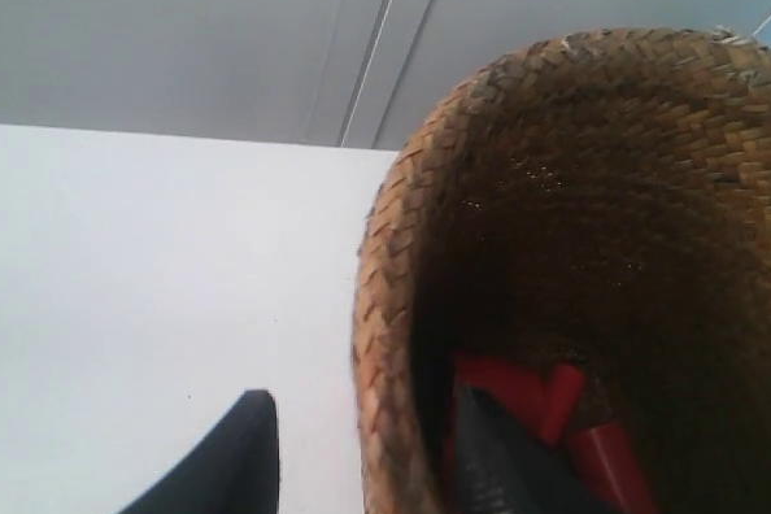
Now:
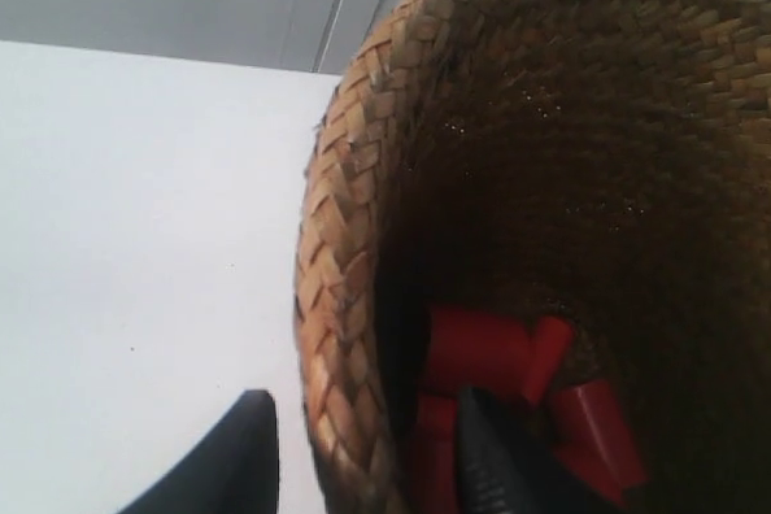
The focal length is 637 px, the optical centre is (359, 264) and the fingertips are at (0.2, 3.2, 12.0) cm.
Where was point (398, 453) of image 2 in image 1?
[428, 460]
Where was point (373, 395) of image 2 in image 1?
[409, 418]
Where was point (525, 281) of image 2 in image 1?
[540, 331]
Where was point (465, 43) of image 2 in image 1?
[478, 142]
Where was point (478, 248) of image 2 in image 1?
[498, 303]
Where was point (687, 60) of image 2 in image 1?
[667, 143]
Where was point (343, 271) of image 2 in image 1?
[388, 326]
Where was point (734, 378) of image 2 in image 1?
[733, 420]
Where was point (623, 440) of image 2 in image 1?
[635, 478]
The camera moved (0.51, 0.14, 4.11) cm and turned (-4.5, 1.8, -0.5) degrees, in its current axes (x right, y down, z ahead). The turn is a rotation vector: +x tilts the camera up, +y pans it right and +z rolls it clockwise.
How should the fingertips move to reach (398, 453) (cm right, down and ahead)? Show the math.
Match in image 1: (428, 460)
Lens distortion: small
With the camera's turn undone = (428, 460) rotated by (4.5, -1.8, 0.5) degrees = (405, 406)
Parallax in y = 406 - 453 = -47 px
Pixels from centre = 406 - 264 = 142 px
Depth = (focal length · move down - pixels from centre · move ahead) / parallax = (637 · 0.14 - 142 · 4.11) / (-47) = (89.18 - 583.62) / (-47) = -494.44 / (-47) = 10.5 cm
Right of the camera = (x - centre x) · depth / focal length = (398 - 359) · 10.5 / 637 = 0.6 cm
Down from the camera = (y - centre y) · depth / focal length = (453 - 264) · 10.5 / 637 = 3.1 cm
From the fingertips = (right, down, depth) - fingertips = (0.6, 3.1, 10.5) - (0.2, 3.2, 12.0) = (0.4, -0.1, -1.5) cm
Would closing now pinch that exact spot? yes
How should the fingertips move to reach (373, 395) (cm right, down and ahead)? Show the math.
Match in image 1: (409, 418)
Lens distortion: small
With the camera's turn undone = (409, 418) rotated by (4.5, -1.8, 0.5) degrees = (387, 366)
Parallax in y = 366 - 395 = -29 px
Pixels from centre = 366 - 264 = 102 px
Depth = (focal length · move down - pixels from centre · move ahead) / parallax = (637 · 0.14 - 102 · 4.11) / (-29) = (89.18 - 419.22) / (-29) = -330.04 / (-29) = 11.4 cm
Right of the camera = (x - centre x) · depth / focal length = (373 - 359) · 11.4 / 637 = 0.3 cm
Down from the camera = (y - centre y) · depth / focal length = (395 - 264) · 11.4 / 637 = 2.3 cm
From the fingertips = (right, down, depth) - fingertips = (0.3, 2.3, 11.4) - (0.2, 3.2, 12.0) = (0.1, -0.9, -0.6) cm
Would closing now pinch that exact spot? yes
